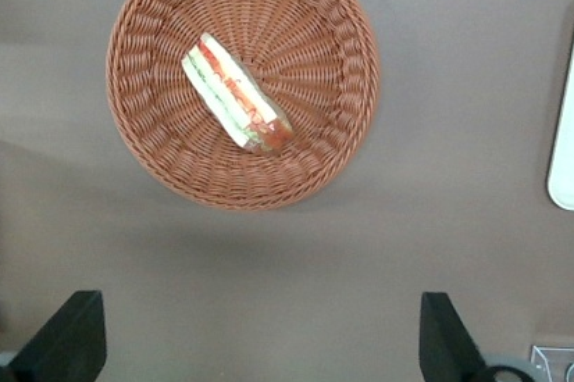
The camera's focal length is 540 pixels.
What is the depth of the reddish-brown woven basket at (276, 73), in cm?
57.6
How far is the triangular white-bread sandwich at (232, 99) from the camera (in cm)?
54.0
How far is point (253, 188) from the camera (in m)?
0.615
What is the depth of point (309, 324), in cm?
68.2
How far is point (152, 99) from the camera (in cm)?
61.7
